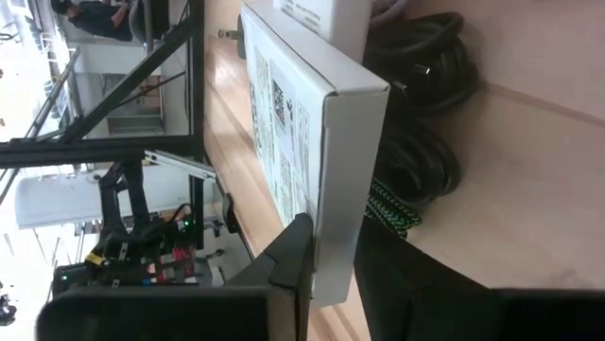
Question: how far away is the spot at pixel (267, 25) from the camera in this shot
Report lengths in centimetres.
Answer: 12.6 centimetres.

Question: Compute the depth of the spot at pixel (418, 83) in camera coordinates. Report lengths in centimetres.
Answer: 11.8 centimetres.

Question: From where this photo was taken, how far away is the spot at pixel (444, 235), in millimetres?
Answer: 134 millimetres.

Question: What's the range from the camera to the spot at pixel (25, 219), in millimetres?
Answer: 3159 millimetres.

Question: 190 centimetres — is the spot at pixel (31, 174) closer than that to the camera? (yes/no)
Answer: No.

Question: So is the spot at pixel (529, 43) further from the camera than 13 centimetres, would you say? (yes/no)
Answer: No.

